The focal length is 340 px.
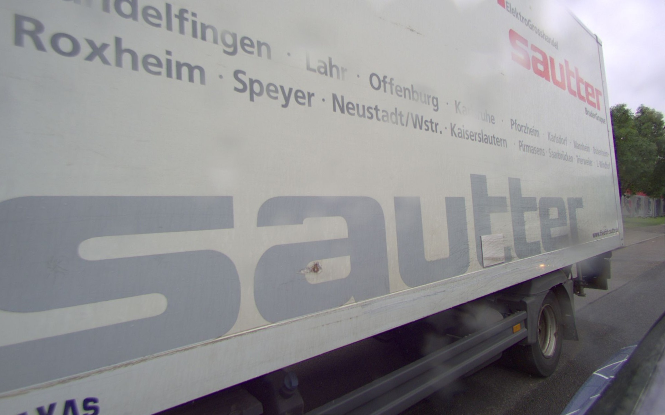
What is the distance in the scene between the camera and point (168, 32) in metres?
1.00

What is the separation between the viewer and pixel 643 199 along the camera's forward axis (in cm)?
5305

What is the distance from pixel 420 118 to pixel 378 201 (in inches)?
20.9

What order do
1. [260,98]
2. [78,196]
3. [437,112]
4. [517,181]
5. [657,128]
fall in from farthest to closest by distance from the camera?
[657,128], [517,181], [437,112], [260,98], [78,196]

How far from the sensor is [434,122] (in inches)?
68.5

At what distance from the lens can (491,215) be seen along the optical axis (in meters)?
2.37

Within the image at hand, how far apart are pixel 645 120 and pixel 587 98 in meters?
37.5

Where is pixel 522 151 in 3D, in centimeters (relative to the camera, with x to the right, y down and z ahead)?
(154, -39, 272)

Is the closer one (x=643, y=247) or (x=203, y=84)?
(x=203, y=84)

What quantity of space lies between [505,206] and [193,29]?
89.5 inches

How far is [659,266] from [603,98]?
7559mm

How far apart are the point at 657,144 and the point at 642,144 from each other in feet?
7.86

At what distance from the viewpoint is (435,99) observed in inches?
67.9

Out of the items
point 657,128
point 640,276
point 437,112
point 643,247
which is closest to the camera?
point 437,112

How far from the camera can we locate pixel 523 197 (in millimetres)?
2607

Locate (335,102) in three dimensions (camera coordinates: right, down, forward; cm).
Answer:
(3, -45, 158)

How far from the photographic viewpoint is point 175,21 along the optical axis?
100 cm

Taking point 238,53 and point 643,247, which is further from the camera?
point 643,247

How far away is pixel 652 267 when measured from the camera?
8.73m

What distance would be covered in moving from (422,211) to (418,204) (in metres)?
0.33

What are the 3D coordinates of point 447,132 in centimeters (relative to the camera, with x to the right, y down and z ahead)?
(61, -35, 175)

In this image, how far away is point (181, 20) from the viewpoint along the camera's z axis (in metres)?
1.02

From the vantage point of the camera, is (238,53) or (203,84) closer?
(238,53)
